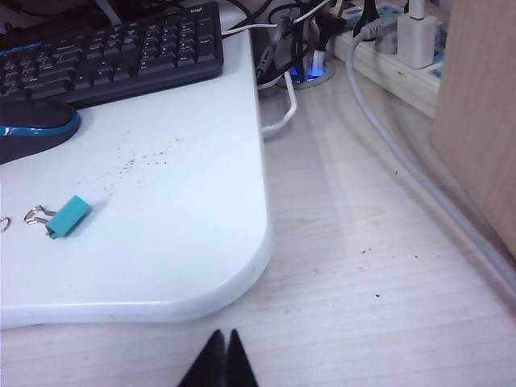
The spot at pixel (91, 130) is 0 in above the table.
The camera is 6 in above the table.
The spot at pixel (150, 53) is 1 in above the table.
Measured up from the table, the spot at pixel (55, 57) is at 1 in.
